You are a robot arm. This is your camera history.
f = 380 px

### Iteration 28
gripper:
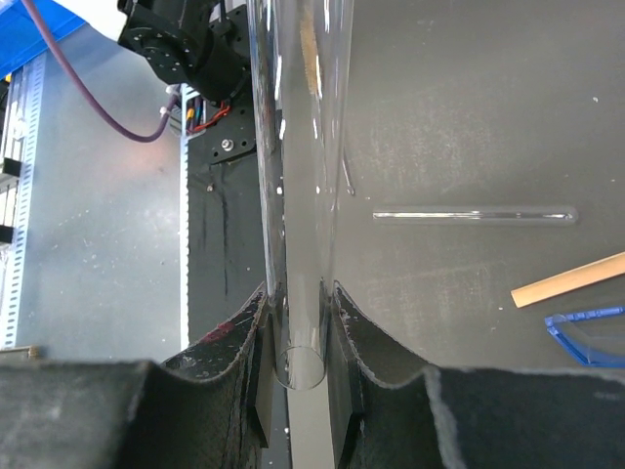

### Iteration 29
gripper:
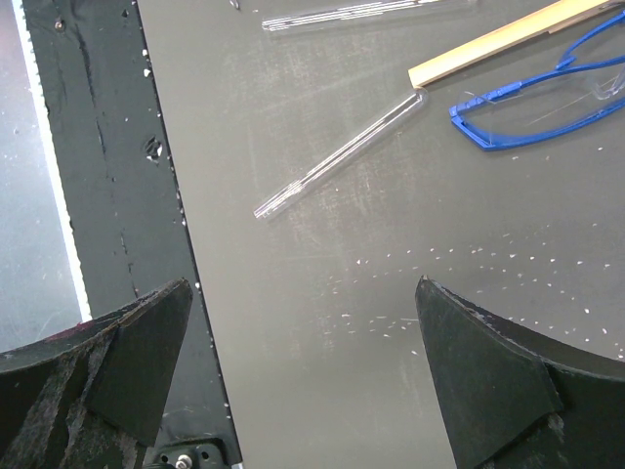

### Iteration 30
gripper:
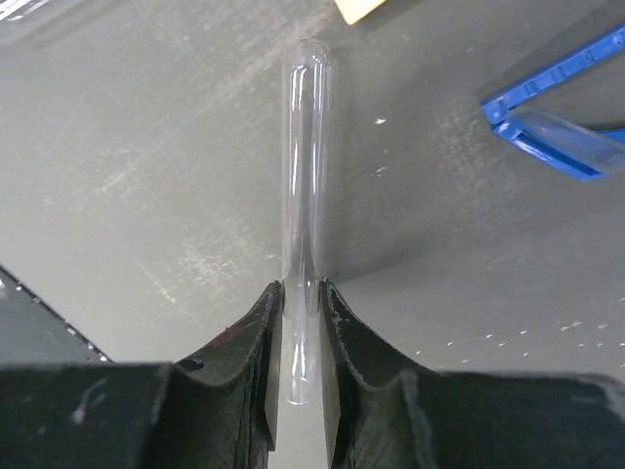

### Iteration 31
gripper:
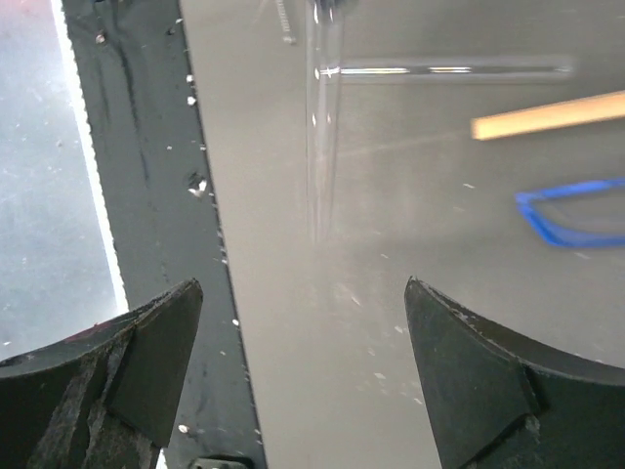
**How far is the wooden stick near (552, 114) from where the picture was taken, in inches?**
Estimated at 8.5 inches.

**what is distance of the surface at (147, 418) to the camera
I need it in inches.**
About 3.9 inches.

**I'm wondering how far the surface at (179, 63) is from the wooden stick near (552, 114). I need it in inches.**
10.5 inches

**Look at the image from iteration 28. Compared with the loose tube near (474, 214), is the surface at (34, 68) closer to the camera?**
Nope

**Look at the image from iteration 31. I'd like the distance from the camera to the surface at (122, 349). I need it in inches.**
The surface at (122, 349) sits about 3.4 inches away.

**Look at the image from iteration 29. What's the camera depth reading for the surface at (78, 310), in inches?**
The depth is 13.8 inches.

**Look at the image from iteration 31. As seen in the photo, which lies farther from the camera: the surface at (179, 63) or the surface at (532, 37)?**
The surface at (179, 63) is the more distant one.

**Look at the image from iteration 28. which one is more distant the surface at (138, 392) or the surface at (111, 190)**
The surface at (111, 190) is farther.

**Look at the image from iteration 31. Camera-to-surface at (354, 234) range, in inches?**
Around 11.0 inches.

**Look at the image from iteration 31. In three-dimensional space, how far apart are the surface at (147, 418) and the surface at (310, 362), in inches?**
Straight line: 8.7 inches.

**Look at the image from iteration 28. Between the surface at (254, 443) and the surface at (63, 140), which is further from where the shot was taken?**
The surface at (63, 140) is deeper.

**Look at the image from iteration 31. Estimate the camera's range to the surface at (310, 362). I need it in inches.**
About 12.2 inches from the camera.

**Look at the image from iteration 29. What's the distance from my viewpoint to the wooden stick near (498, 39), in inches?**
Close to 9.4 inches.

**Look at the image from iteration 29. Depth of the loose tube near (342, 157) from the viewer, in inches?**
Approximately 11.1 inches.

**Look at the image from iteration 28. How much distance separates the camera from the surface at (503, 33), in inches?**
The camera is 12.6 inches from the surface at (503, 33).

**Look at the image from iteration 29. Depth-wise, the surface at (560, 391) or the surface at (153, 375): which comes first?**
Should be the surface at (560, 391).

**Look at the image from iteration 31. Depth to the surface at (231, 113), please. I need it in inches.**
It's about 11.7 inches away.

